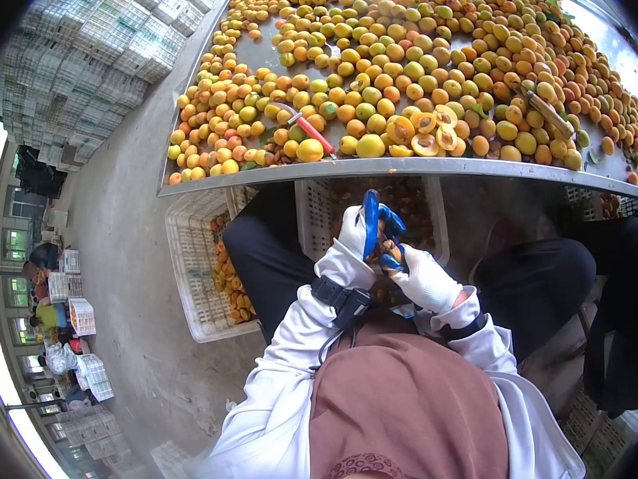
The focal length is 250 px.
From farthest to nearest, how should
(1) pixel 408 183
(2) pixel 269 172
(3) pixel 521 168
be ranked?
(1) pixel 408 183
(2) pixel 269 172
(3) pixel 521 168

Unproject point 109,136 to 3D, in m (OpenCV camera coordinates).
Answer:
(-2.376, -1.164, 1.803)

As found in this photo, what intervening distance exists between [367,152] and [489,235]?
1.793 feet

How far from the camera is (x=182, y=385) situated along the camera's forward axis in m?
1.11

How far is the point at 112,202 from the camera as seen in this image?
5.172ft

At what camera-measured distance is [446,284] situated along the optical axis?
317 millimetres

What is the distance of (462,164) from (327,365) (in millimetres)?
356

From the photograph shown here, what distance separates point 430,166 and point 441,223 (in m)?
0.20

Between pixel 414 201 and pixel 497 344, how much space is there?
1.611 feet

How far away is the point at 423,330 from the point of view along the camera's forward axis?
1.177ft

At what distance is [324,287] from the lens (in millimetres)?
381

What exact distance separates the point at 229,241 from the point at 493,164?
1.655 feet

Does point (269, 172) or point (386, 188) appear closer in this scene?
point (269, 172)

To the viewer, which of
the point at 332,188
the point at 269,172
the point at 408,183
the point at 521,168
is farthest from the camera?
the point at 332,188

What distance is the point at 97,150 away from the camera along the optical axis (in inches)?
75.61

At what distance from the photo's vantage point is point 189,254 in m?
0.87

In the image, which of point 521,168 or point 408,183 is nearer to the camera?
point 521,168

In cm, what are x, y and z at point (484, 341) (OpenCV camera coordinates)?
(23.4, 14.4, 26.6)

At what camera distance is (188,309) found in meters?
0.76

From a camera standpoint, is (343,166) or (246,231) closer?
(343,166)

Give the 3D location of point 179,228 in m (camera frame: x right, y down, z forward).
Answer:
(-0.560, -0.043, 0.867)

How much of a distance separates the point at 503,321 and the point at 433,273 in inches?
20.35

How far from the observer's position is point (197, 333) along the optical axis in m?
0.75
